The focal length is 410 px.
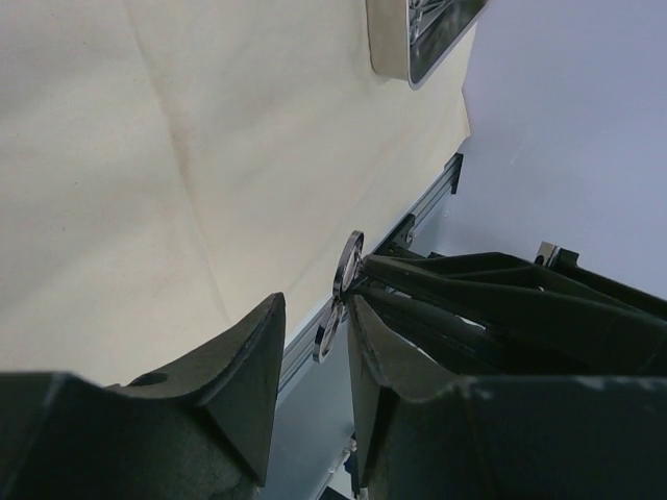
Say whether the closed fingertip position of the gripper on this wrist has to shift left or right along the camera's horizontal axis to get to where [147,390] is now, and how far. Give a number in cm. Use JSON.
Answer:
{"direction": "left", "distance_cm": 2.4}

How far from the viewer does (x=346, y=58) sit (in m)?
0.368

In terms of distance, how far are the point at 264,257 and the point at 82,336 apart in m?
0.164

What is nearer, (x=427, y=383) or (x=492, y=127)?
(x=427, y=383)

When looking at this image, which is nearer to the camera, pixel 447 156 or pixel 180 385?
pixel 180 385

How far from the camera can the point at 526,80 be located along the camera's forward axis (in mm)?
663

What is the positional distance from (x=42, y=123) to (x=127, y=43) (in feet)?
0.191

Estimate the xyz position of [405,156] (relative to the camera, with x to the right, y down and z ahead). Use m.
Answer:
(0.104, -0.137, 0.571)

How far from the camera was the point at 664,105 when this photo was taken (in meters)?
0.585

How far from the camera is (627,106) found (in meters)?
0.610

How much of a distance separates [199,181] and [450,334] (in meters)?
0.195

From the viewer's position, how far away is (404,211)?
25.71 inches

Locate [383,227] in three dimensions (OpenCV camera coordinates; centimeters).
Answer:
(7.5, -4.0, 59.8)

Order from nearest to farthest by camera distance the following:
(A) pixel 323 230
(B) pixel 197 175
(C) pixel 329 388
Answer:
(B) pixel 197 175 → (A) pixel 323 230 → (C) pixel 329 388

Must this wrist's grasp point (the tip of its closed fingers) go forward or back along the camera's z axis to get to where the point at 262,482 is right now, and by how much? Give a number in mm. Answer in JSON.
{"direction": "back", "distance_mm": 47}

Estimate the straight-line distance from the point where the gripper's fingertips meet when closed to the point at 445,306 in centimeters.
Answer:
5.8

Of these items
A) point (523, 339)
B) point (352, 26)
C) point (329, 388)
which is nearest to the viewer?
point (523, 339)

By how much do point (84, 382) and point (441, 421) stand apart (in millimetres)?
31

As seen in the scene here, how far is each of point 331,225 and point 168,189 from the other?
0.748ft

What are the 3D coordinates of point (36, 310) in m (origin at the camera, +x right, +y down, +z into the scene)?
(-0.158, 0.030, 0.217)

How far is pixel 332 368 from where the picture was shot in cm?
64.6

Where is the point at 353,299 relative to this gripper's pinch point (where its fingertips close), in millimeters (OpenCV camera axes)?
(12, -2, -14)

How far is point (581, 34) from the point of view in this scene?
588mm

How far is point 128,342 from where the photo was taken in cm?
27.8

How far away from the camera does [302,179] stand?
1.250 ft

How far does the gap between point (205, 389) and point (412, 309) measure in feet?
0.427

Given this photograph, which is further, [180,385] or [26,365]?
[26,365]
